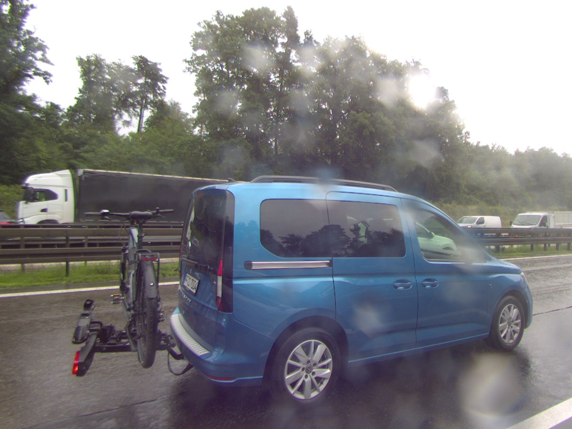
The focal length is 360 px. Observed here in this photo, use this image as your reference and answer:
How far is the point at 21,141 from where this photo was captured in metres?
38.6

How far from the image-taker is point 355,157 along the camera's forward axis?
59193 millimetres

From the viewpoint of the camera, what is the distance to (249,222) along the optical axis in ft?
9.17

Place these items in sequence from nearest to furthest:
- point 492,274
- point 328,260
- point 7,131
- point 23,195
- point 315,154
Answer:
point 328,260
point 492,274
point 23,195
point 7,131
point 315,154

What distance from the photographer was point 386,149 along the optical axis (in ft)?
195

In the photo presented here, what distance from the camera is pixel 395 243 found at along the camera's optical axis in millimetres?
3240

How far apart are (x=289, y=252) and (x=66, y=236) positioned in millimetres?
7835

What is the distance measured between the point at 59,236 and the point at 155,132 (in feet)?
128

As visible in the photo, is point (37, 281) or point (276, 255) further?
point (37, 281)

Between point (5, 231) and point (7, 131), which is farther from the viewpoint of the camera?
point (7, 131)

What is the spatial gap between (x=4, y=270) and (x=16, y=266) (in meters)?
0.24

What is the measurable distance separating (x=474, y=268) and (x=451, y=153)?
6926 centimetres

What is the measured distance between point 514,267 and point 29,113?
1589 inches

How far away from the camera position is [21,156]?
39695 millimetres

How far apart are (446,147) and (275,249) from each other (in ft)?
248

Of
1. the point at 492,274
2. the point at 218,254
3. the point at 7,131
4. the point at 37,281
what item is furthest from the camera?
the point at 7,131

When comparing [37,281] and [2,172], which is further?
[2,172]

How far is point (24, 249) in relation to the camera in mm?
8019

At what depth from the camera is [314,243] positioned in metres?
2.90

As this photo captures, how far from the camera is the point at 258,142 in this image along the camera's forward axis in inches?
1793

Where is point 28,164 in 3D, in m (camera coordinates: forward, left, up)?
(40.29, 27.67, 5.15)

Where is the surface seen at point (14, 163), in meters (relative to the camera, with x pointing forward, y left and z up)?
(40.27, 29.14, 5.28)

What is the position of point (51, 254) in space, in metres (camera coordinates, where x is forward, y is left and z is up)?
(8.27, 5.20, -0.85)
